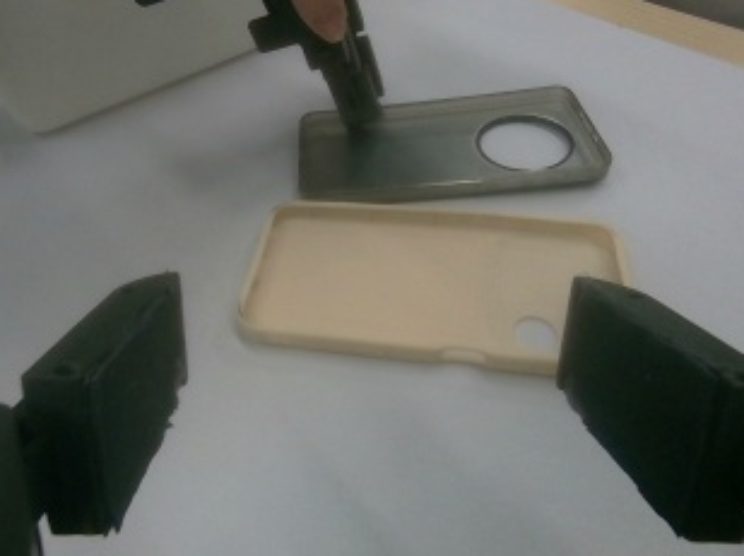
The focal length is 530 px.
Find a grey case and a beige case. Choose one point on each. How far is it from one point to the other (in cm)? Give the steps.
Grey case: at (441, 140), depth ≈ 30.8 cm
Beige case: at (429, 278), depth ≈ 24.2 cm
Difference in the image plane ≈ 8.2 cm
Depth difference = 30.8 − 24.2 = 6.6 cm
Straight-line distance = √(difference in the image plane² + depth difference²) = √(8.2² + 6.6²) = 10.5 cm
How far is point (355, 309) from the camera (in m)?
0.234
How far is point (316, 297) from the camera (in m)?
0.240
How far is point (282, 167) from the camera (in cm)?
30.6
